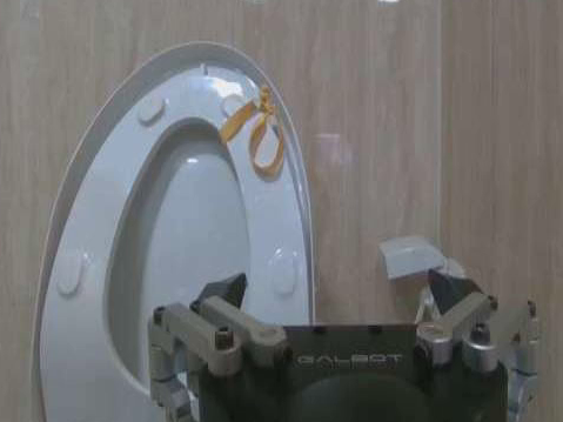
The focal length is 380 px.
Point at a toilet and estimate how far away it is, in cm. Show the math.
Location: (168, 209)
Endpoints: (49, 233), (312, 271)
Span in the image = sqrt((312 - 49)^2 + (271 - 233)^2) = 266 px
Actual span ≈ 38.6 cm
Depth = focal length * actual span / span in the image = 380 * 38.6 / 266 = 55.1 cm
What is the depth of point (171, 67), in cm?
63.1
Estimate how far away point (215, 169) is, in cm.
61.5
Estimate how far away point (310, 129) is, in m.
0.856
